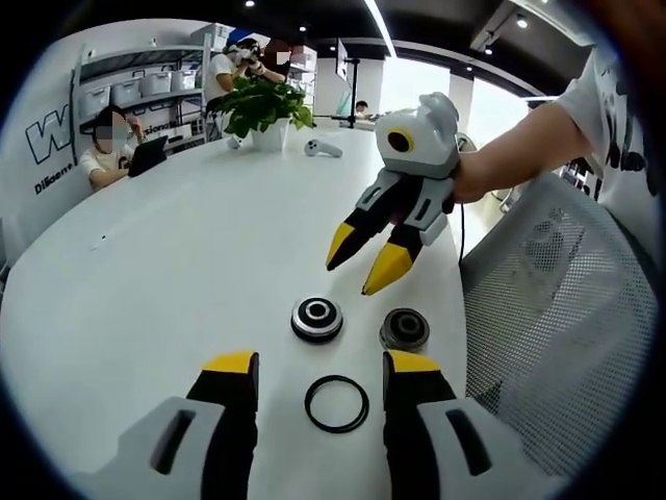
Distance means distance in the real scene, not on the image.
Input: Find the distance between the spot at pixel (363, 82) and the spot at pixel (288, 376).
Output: Best guess: 568.7 centimetres.
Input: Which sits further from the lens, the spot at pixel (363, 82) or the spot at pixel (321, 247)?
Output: The spot at pixel (363, 82), it's more distant.
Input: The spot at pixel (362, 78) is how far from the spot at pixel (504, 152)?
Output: Around 550.7 centimetres.
